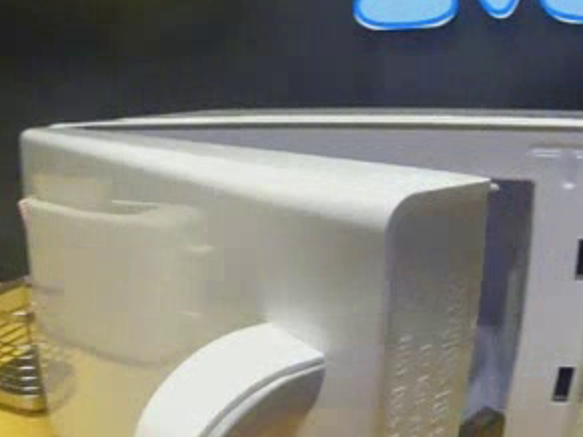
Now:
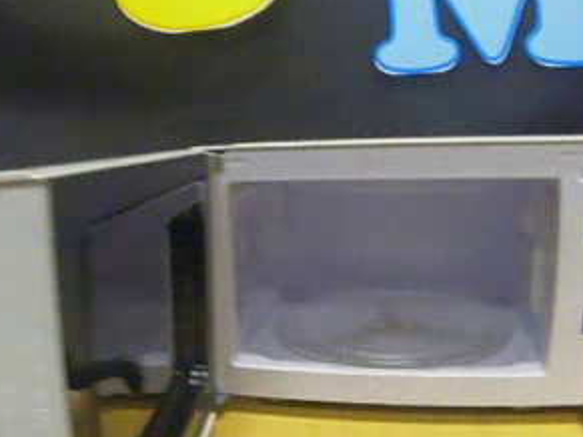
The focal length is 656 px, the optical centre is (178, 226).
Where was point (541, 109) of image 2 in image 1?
[557, 76]
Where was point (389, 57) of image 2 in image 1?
[372, 8]
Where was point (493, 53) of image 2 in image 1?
[499, 4]
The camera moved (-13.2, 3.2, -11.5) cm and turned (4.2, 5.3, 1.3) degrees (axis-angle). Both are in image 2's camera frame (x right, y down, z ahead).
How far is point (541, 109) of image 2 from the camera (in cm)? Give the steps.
Same point in image 1: (557, 76)
Lens distortion: too large to triangulate
Depth ≈ 71.6 cm
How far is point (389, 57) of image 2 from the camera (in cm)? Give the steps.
Same point in image 1: (372, 8)
Lens distortion: too large to triangulate
Depth ≈ 78.6 cm
